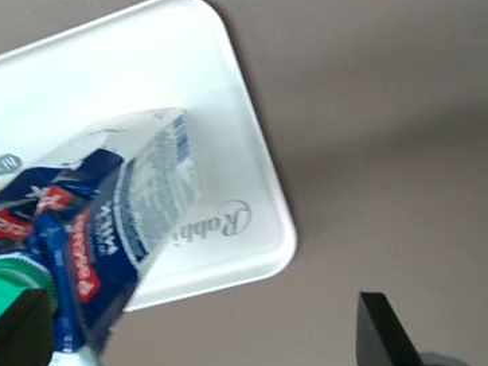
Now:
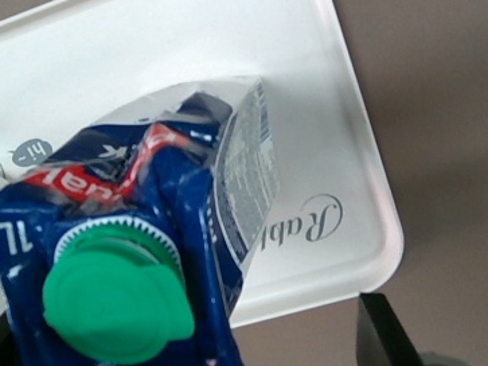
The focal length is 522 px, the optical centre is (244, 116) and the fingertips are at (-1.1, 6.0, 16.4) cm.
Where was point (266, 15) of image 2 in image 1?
[184, 61]
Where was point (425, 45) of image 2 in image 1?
[310, 85]
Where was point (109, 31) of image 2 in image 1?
[62, 72]
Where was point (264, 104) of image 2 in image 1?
[182, 132]
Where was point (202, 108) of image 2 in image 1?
[94, 165]
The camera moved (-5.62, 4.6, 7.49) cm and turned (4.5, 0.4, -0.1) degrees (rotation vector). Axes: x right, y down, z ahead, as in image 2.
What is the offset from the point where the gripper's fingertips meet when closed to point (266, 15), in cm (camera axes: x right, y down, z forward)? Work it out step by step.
Same point in image 1: (184, 61)
Lens distortion: small
Corrected for the turn = (184, 61) rotated by (-4.5, -0.4, 0.1) degrees = (181, 102)
Disparity in y = 102 - 15 = 87 px
Pixels from centre = 102 - 116 = -14 px
Depth = (focal length * move down - pixels from centre * move ahead) / disparity = (522 * 4.6 - (-14) * 7.49) / 87 = (2401.2 - (-104.86)) / 87 = 2506.06 / 87 = 28.8 cm
Right of the camera = (x - centre x) * depth / focal length = (266 - 244) * 28.8 / 522 = 1.2 cm
Down from the camera = (y - centre y) * depth / focal length = (15 - 116) * 28.8 / 522 = -5.6 cm
From the fingertips = (right, down, depth) - fingertips = (1.2, -5.6, 28.8) - (-1.1, 6.0, 16.4) = (2.3, -11.6, 12.4) cm
If I closed now, would that point be between the fingertips? no
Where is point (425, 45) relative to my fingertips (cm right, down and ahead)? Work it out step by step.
Same point in image 1: (310, 85)
Lens distortion: small
Corrected for the turn = (310, 85) rotated by (-4.5, -0.4, 0.1) degrees = (306, 126)
Disparity in x = 306 - 425 = -119 px
Pixels from centre = 306 - 244 = 62 px
Depth = (focal length * move right - pixels from centre * move ahead) / disparity = (522 * (-5.62) - 62 * 7.49) / (-119) = (-2933.64 - 464.38) / (-119) = -3398.02 / (-119) = 28.6 cm
Right of the camera = (x - centre x) * depth / focal length = (425 - 244) * 28.6 / 522 = 9.9 cm
Down from the camera = (y - centre y) * depth / focal length = (45 - 116) * 28.6 / 522 = -3.9 cm
From the fingertips = (right, down, depth) - fingertips = (9.9, -3.9, 28.6) - (-1.1, 6.0, 16.4) = (11.0, -9.9, 12.2) cm
If I closed now, would that point be between the fingertips? no
